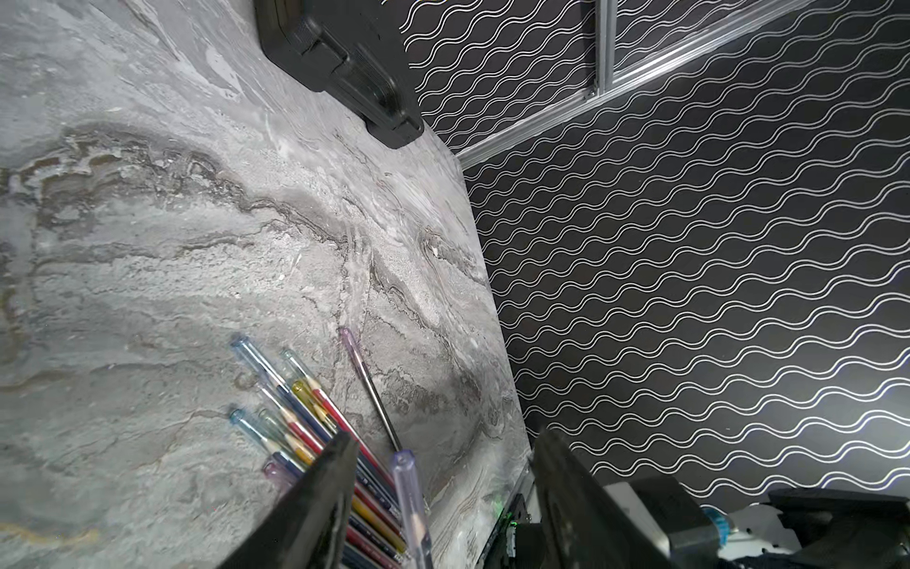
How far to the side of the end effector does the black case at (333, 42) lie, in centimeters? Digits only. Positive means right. -11.1
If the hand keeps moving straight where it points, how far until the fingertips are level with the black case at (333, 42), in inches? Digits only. 12.1
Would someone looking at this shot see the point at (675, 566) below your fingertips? yes
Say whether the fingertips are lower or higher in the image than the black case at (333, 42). lower
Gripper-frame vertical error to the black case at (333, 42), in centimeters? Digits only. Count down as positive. -13.3
